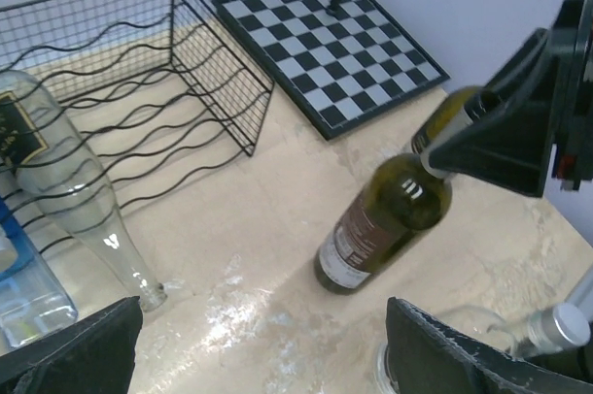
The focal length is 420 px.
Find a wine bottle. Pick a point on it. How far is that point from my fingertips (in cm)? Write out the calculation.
Where the fingertips would meet: pixel (262, 305), depth ≈ 14.8 cm
Wine bottle: pixel (401, 206), depth ≈ 34.9 cm
Ahead = object depth - fingertip depth = 34.9 - 14.8 = 20.1 cm
Right of the fingertips ≈ 10.4 cm
Down from the fingertips ≈ -5.0 cm
Total distance = √(ahead² + right² + down²) = √(20.1² + 10.4² + (-5.0)²) = 23.2 cm
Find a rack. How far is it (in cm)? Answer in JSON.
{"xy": [143, 55], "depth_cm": 60.8}
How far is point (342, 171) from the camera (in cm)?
62.7
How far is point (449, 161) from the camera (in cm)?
29.6
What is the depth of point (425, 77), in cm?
74.8
